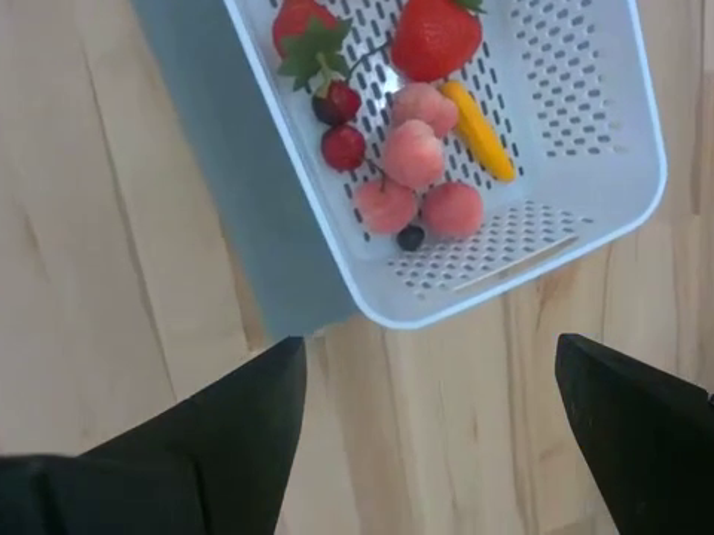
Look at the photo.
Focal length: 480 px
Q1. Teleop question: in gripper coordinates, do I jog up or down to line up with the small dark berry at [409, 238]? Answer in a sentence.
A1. Shift down.

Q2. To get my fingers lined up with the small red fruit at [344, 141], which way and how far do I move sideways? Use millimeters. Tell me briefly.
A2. Around 32 millimeters to the left.

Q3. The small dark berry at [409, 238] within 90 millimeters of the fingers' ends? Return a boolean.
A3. False

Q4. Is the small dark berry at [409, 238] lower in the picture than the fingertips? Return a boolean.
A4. False.

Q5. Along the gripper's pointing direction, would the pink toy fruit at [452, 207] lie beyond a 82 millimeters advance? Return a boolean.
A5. True

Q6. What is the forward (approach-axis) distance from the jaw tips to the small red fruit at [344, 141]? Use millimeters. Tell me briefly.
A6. Still 154 millimeters.

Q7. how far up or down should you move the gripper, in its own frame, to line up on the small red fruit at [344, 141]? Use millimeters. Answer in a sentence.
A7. Move 31 millimeters up.

